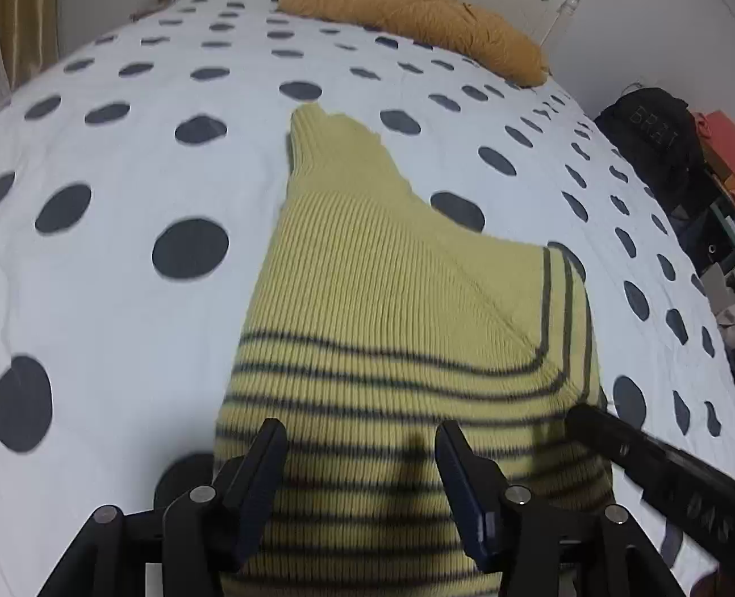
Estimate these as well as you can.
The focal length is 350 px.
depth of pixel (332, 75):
48.1 cm
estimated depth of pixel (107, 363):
16.9 cm
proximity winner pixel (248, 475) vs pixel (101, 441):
Pixel (248, 475)
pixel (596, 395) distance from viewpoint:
18.3 cm
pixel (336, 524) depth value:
13.0 cm
